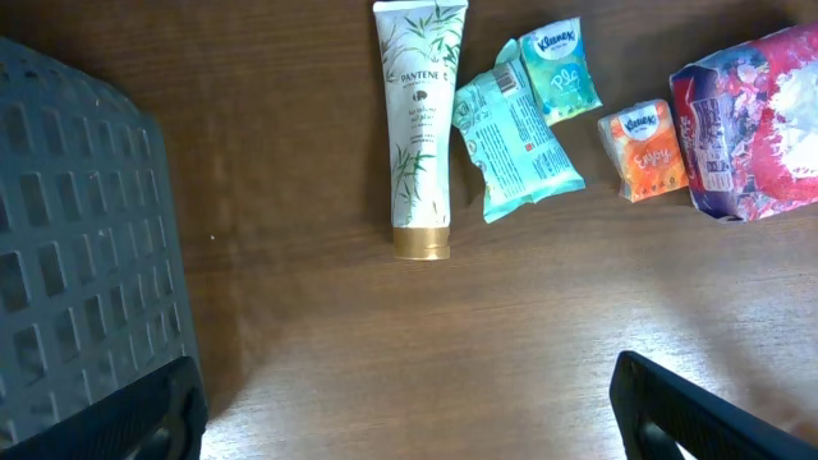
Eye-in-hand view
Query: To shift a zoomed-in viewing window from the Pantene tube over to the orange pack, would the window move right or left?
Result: Right
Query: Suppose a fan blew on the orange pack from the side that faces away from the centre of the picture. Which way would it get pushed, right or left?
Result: Left
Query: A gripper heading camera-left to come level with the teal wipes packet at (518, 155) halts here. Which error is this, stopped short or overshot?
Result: Overshot
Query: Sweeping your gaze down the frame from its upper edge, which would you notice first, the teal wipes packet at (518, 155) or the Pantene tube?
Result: The Pantene tube
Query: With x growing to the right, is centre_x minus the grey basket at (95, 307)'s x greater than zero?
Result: Yes
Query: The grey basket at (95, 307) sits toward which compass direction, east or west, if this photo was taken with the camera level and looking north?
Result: West
